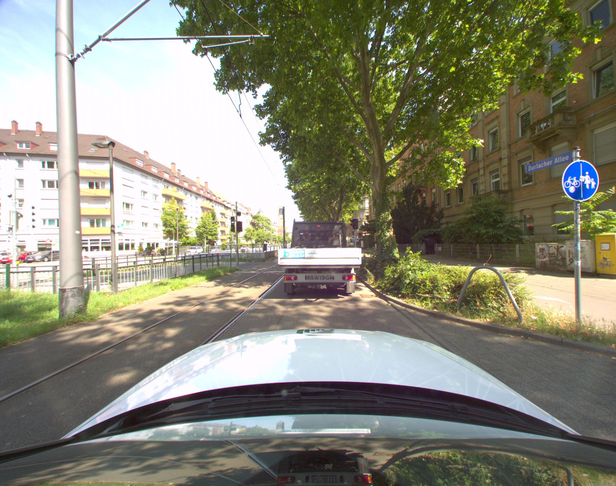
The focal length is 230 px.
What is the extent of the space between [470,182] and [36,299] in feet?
94.6

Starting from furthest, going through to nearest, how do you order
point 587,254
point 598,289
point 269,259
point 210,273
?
point 269,259 > point 210,273 > point 587,254 > point 598,289

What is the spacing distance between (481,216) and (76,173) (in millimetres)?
16519

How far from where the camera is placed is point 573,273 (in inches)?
308

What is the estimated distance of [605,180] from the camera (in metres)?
12.0

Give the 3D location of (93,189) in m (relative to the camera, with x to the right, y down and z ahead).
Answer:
(-32.97, -7.74, 34.64)

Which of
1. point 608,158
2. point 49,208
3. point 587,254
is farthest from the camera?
point 49,208

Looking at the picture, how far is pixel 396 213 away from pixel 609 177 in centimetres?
1564

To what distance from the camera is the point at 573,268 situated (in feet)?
25.6

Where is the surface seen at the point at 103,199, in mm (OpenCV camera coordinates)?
(-32188, -6456, 35477)

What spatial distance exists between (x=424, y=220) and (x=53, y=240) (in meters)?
45.7

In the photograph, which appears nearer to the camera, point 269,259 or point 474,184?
point 269,259

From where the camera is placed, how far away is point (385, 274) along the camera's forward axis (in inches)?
272

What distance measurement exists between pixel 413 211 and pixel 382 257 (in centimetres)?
1782

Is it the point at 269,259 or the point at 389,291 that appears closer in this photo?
the point at 389,291

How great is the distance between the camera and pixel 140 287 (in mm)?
7405

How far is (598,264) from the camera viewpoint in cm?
716

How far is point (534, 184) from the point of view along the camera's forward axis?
16.0 m

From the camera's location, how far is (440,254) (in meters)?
17.4

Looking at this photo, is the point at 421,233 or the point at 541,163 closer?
the point at 541,163

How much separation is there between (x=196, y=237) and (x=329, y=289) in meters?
51.6

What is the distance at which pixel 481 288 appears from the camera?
4551mm

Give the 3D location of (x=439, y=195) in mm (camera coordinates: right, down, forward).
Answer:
(15473, -5519, 27963)
